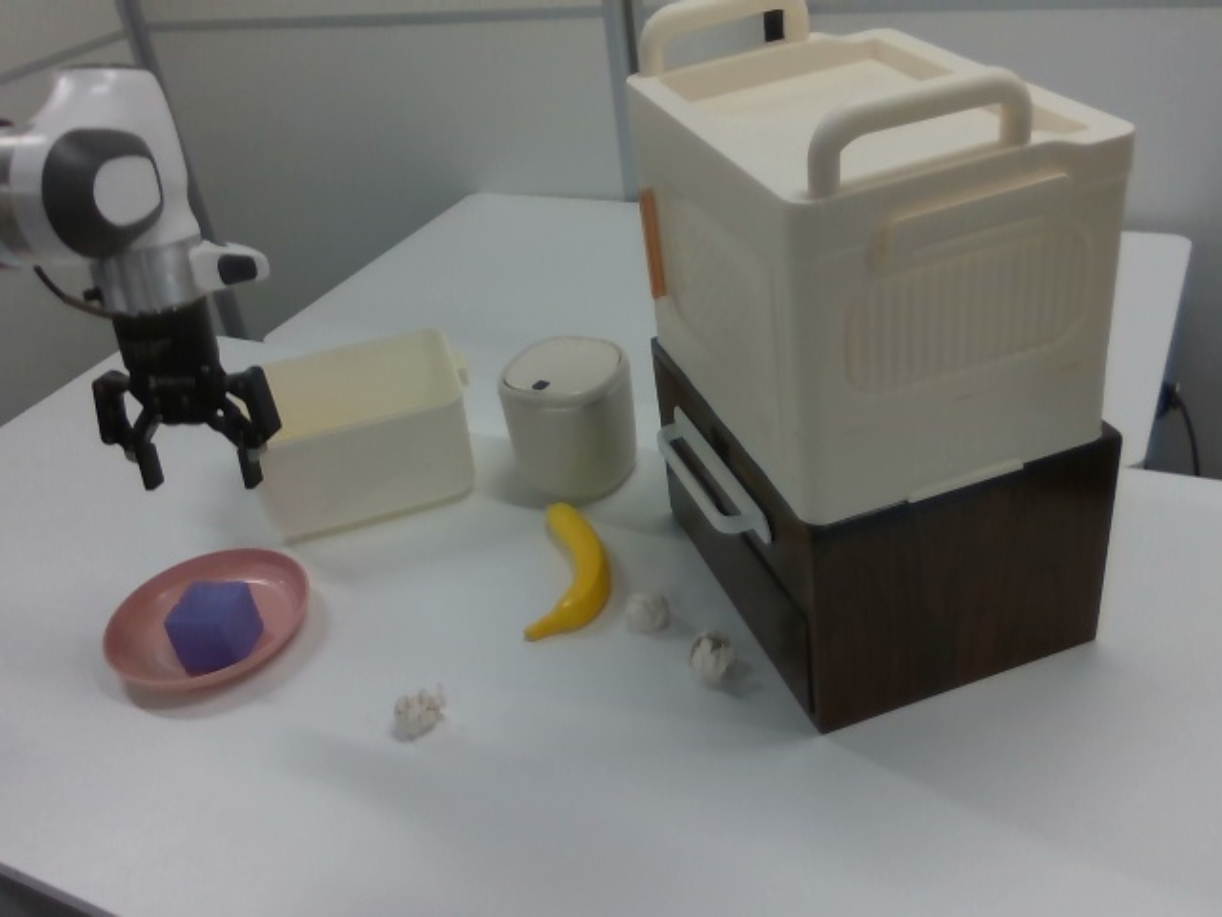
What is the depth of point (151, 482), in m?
1.011
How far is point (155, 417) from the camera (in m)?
0.973
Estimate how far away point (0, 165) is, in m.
0.783
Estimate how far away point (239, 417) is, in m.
0.988
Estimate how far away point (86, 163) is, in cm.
79.0
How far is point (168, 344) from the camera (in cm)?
92.5
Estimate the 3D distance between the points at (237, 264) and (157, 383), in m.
0.122
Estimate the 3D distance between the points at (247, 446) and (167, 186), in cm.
22.0
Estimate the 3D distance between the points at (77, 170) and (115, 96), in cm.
8.9
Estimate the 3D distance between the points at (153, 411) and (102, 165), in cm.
24.0
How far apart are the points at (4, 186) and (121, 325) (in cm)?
16.4
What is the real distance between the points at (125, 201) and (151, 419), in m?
0.219
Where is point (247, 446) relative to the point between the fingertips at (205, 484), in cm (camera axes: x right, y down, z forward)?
4.8, -3.3, -3.7
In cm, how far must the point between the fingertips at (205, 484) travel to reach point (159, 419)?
7.1
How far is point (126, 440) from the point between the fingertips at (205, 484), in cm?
7.4
